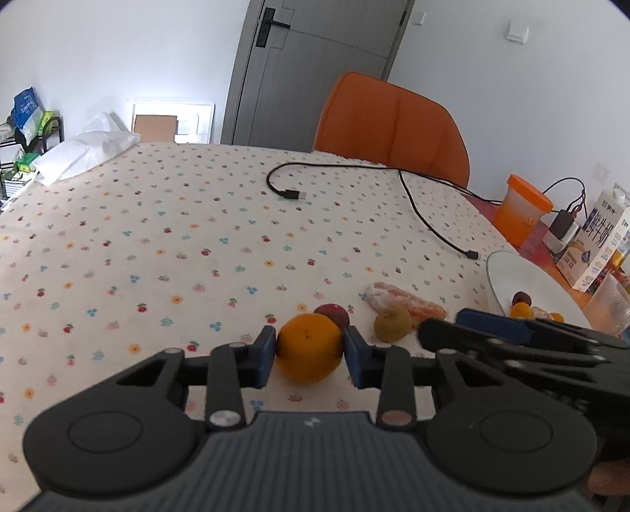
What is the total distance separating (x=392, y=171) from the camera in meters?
0.519

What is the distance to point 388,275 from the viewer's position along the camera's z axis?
0.874ft

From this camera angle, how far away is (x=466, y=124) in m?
1.009

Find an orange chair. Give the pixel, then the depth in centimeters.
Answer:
(394, 123), 69.7 centimeters

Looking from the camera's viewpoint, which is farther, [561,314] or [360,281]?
[561,314]

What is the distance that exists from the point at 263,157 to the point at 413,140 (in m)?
0.506

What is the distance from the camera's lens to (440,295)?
26.6 centimetres

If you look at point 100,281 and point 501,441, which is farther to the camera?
point 100,281

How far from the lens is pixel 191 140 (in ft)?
4.694

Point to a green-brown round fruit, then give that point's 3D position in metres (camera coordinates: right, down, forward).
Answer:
(392, 324), at (0.057, 0.043, 0.197)

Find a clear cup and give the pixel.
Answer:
(609, 303)

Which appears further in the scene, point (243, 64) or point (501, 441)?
point (243, 64)

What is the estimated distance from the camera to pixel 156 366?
0.083 metres

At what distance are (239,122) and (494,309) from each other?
5.233 ft

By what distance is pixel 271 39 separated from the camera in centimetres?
118.4

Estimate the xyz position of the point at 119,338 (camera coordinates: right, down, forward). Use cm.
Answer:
(-11.9, 4.7, 14.9)

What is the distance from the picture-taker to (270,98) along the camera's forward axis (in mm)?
1420

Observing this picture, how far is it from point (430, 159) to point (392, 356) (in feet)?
2.585

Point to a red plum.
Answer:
(332, 313)

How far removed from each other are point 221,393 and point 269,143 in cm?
171.8

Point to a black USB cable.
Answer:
(413, 200)

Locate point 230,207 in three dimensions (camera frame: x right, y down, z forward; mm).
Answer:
(-81, -56, 285)

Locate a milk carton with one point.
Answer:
(599,241)
